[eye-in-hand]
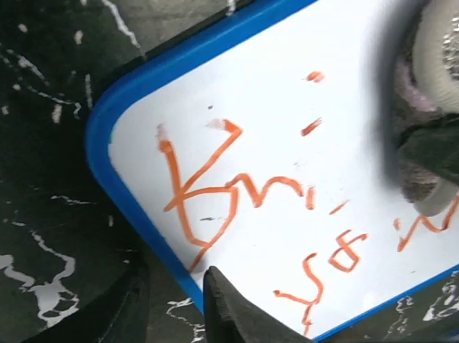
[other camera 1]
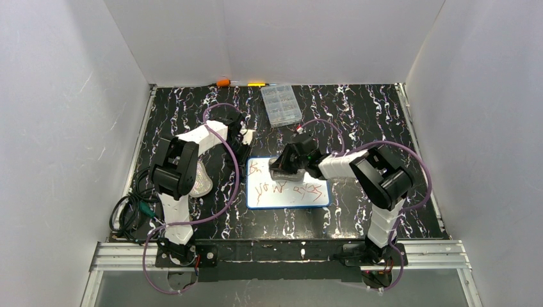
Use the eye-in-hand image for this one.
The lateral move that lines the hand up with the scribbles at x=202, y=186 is 9 millimeters right.
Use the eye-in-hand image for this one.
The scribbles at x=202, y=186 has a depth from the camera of 126 millimeters.
